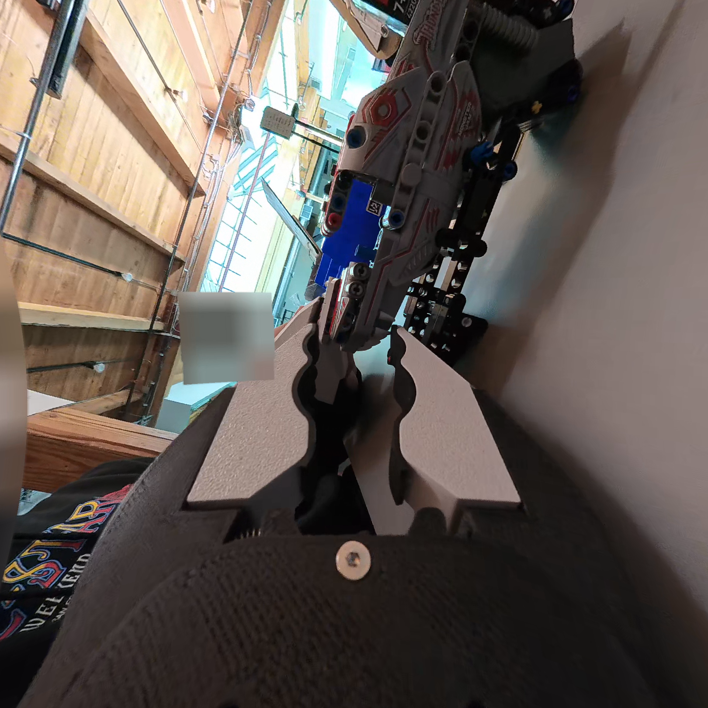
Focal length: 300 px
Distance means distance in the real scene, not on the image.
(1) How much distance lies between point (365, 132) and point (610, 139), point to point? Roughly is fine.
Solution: 9 centimetres
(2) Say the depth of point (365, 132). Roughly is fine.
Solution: 12 centimetres
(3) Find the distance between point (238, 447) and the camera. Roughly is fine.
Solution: 7 centimetres
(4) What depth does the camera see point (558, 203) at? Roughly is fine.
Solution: 12 centimetres
